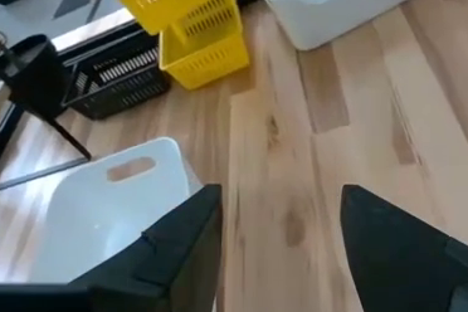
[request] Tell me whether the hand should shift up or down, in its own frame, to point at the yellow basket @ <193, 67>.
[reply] Shift down.
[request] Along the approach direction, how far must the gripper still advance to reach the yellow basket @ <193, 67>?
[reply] About 42.6 cm along the axis.
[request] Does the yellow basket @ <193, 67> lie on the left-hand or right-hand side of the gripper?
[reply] Going by the photo, left.
